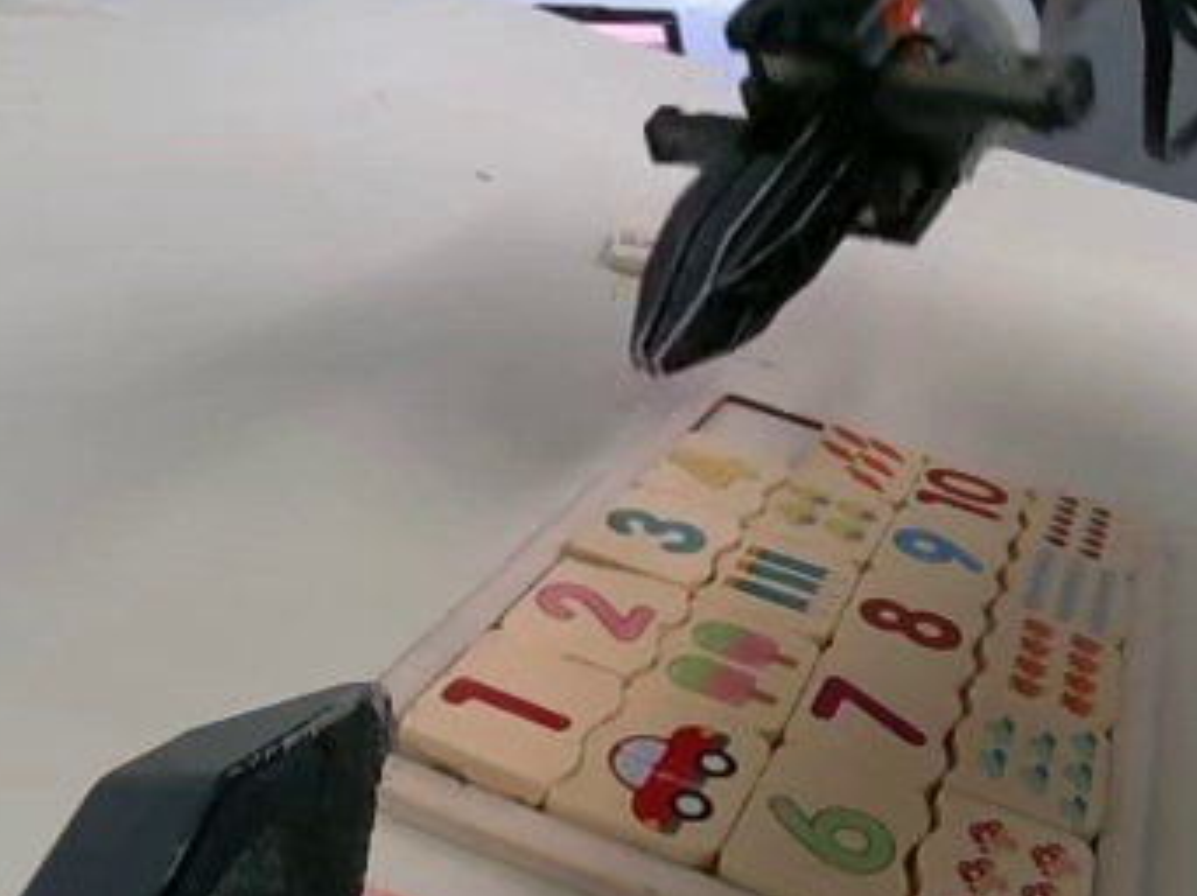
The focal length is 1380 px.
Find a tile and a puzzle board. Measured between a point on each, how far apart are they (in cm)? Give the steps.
Tile: pixel (600, 617), depth ≈ 25.8 cm
Puzzle board: pixel (803, 701), depth ≈ 24.8 cm
Offset across the image ≈ 4.0 cm
Depth offset = 25.8 - 24.8 = 1.0 cm
Total distance = √(offset across the image² + depth offset²) = √(4.0² + 1.0²) = 4.1 cm
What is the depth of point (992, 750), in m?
0.248
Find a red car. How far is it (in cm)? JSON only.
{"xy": [670, 771], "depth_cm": 22.2}
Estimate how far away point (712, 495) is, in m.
0.314
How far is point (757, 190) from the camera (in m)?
0.306
